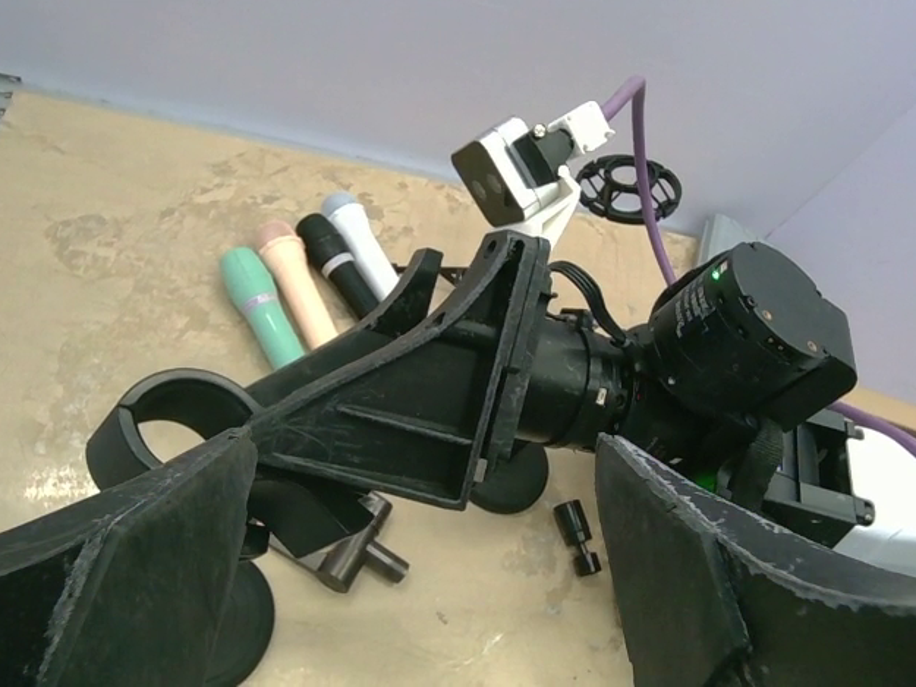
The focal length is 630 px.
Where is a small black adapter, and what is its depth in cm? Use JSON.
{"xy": [576, 539], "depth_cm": 61.4}
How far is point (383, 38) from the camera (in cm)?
72.4
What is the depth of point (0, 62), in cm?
68.8
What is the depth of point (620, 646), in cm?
58.8
